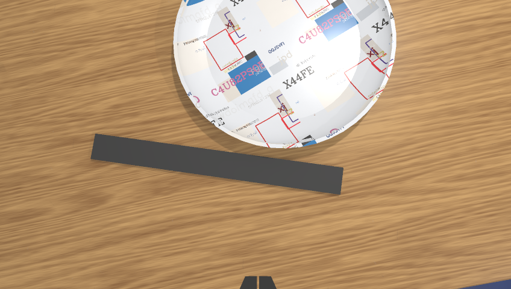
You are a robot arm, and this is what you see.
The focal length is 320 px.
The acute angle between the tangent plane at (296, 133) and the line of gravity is 62°.
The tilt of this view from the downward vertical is 6°.
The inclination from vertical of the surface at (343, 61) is 90°.
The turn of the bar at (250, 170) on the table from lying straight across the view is 8°.
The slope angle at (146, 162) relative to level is 0°.
